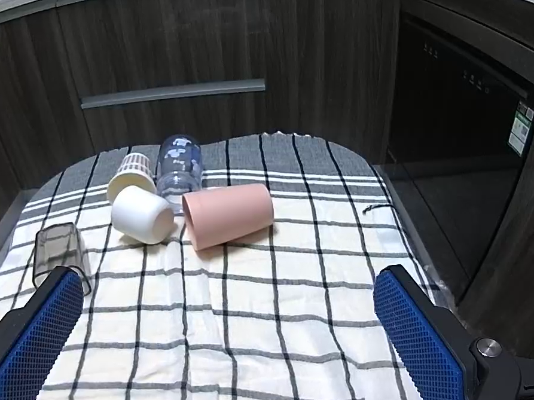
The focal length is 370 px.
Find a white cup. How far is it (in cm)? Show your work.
Position in the image: (140, 214)
Endpoints: (113, 202), (173, 229)
Size in the image = √((173 - 113)² + (229 - 202)²) = 66 px
Real size ≈ 8.5 cm
Distance = focal length · real size / size in the image = 370 · 8.5 / 66 = 47.7 cm
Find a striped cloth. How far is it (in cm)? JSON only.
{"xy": [234, 387], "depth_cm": 29.8}
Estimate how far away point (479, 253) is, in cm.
61.3
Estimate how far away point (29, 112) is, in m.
1.109
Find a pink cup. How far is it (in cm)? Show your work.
Position in the image: (220, 214)
Endpoints: (187, 223), (271, 198)
Size in the image = √((271 - 187)² + (223 - 198)²) = 88 px
Real size ≈ 10.8 cm
Distance = focal length · real size / size in the image = 370 · 10.8 / 88 = 45.4 cm
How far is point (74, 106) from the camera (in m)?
1.101
